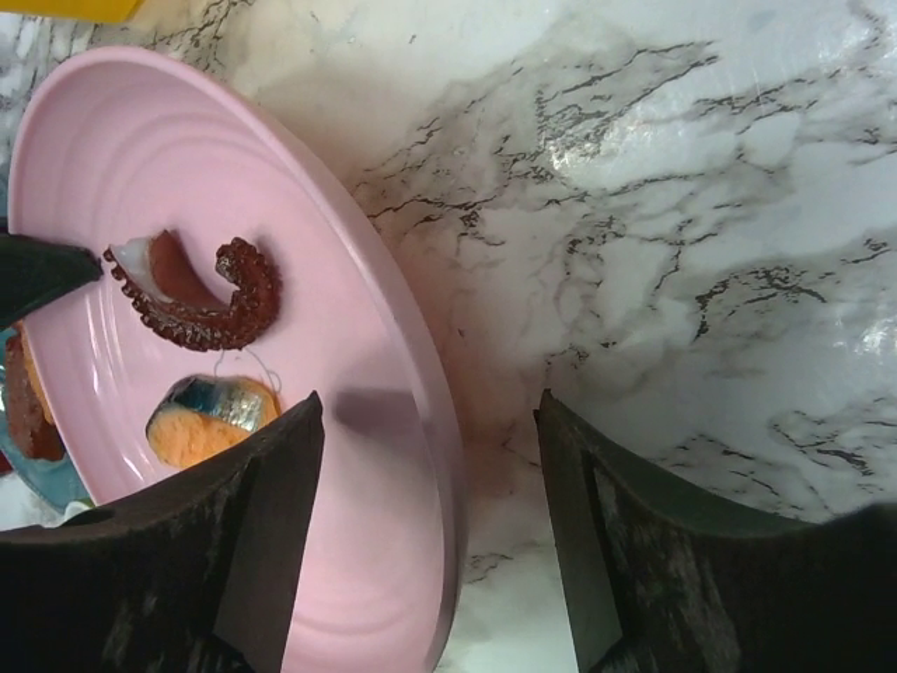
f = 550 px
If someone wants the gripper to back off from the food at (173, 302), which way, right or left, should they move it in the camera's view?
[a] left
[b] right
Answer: [b] right
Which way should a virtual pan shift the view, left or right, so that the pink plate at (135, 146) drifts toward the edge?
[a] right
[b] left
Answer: [a] right
